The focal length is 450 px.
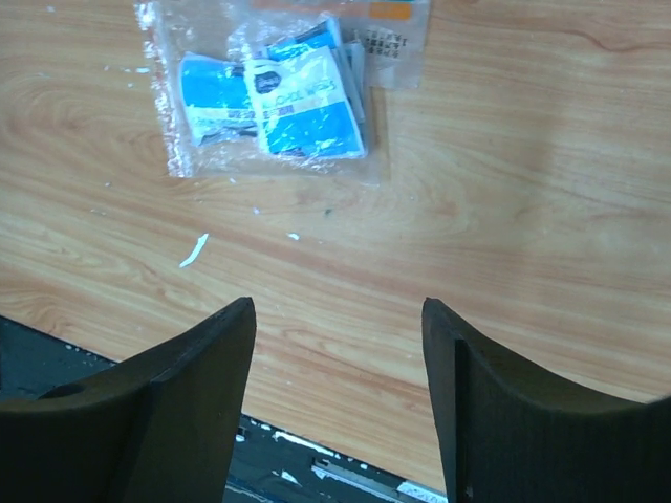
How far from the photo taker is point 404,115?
0.206 metres

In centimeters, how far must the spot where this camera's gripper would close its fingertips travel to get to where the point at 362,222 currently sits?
8.9

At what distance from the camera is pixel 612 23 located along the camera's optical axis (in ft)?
0.540

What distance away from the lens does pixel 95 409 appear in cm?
6.1

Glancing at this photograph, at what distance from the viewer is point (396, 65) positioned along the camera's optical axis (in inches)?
7.81

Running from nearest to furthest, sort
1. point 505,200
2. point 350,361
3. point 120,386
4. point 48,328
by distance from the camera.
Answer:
1. point 120,386
2. point 505,200
3. point 350,361
4. point 48,328

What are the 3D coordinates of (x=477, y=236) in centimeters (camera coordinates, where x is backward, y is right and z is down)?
(-21.1, 6.8, -0.7)

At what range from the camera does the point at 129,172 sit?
281 mm

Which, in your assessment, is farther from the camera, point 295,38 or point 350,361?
point 350,361

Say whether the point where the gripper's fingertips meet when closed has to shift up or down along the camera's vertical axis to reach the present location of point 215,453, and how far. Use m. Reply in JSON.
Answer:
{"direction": "down", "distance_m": 0.029}

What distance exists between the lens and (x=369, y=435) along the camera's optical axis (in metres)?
0.274

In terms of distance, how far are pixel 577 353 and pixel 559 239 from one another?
5.8 centimetres

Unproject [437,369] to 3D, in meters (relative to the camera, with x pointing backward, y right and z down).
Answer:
(-0.119, 0.027, 0.031)

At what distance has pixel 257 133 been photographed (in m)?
0.222

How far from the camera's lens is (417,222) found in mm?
220

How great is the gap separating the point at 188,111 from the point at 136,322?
16.2cm

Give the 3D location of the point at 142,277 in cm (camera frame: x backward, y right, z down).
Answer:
(-30.6, -12.9, 1.7)

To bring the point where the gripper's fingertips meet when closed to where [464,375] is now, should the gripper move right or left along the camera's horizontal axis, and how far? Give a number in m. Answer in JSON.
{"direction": "right", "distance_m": 0.025}

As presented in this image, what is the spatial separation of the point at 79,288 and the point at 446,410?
1.025 ft

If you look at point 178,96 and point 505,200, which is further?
point 178,96

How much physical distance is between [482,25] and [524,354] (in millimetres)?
153

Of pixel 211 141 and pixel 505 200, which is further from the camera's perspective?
pixel 211 141

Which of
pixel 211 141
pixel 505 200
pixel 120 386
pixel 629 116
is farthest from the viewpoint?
pixel 211 141

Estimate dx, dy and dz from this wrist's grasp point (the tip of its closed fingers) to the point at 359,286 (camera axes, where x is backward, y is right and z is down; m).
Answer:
(-0.095, 0.012, 0.000)

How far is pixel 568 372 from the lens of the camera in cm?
21.4

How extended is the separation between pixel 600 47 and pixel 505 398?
163mm

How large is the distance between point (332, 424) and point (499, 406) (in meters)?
0.233
